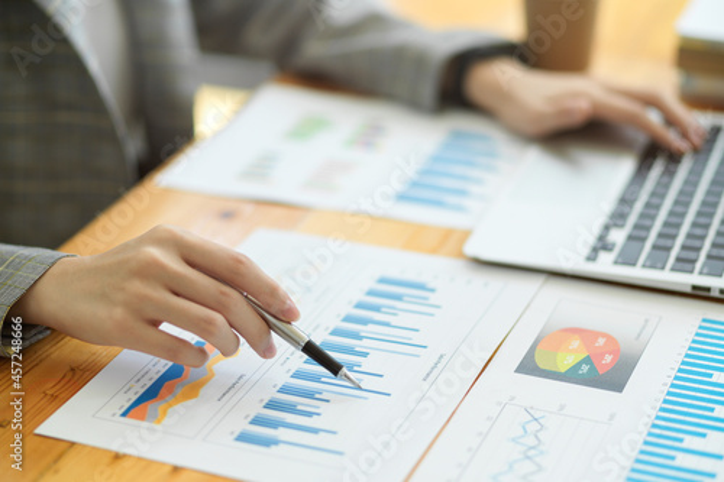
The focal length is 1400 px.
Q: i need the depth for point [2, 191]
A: The distance between the lens and point [2, 191] is 48.1 inches.
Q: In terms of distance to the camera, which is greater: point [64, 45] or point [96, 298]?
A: Of the pair point [64, 45] and point [96, 298], the one farther out is point [64, 45].
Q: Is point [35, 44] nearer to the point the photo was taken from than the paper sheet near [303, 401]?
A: No
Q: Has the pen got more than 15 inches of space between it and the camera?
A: Yes
